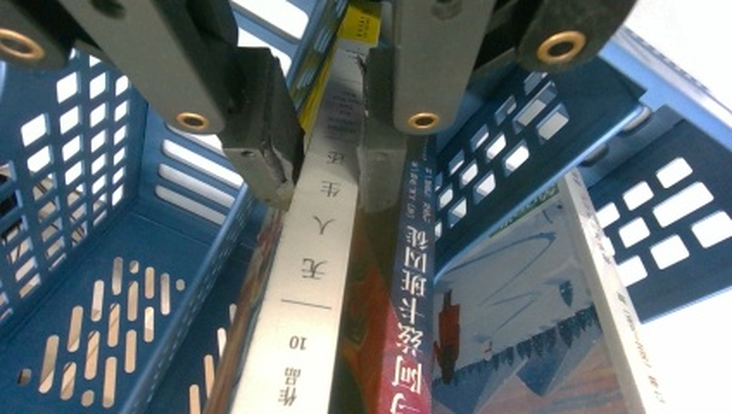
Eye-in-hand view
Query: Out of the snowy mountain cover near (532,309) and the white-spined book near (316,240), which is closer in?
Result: the white-spined book
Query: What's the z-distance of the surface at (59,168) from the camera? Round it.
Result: 7 inches
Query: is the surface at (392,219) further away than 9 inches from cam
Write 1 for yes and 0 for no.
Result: 0
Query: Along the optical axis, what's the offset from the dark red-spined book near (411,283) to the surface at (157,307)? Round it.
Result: 5 inches
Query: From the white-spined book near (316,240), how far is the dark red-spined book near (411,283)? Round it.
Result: 2 inches
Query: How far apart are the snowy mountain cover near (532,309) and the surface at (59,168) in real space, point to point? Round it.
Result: 9 inches
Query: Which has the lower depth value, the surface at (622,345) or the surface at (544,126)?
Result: the surface at (622,345)
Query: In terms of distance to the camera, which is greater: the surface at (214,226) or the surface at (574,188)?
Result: the surface at (214,226)
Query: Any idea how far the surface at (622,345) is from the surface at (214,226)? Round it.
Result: 10 inches
